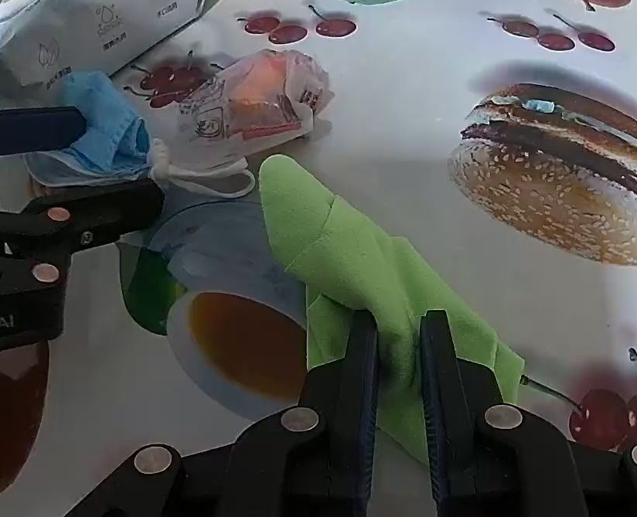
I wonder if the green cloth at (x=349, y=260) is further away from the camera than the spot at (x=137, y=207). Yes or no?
No.
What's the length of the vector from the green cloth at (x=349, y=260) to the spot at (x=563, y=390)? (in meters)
0.069 meters.
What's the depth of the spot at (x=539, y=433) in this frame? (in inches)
2.8 inches.
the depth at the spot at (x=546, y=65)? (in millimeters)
186 millimeters.
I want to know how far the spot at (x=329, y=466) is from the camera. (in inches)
2.9 inches.
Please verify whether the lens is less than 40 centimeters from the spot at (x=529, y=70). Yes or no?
Yes.
